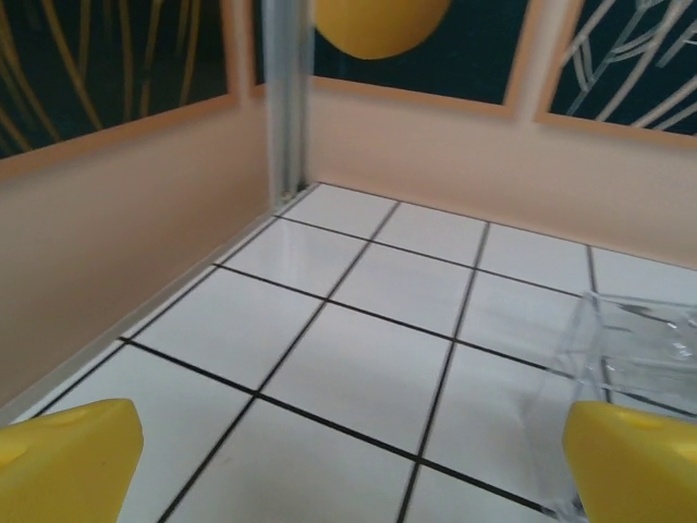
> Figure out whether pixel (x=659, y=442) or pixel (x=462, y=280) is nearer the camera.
pixel (x=659, y=442)
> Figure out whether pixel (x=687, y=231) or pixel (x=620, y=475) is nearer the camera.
pixel (x=620, y=475)
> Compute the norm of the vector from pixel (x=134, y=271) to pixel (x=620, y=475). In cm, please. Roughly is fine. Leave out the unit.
35
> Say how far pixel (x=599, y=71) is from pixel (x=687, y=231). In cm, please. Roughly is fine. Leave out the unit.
18
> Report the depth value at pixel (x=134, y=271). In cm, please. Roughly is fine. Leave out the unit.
34
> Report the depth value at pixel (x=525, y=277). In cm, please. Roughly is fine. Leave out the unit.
38
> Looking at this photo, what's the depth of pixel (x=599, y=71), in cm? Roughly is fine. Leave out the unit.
39
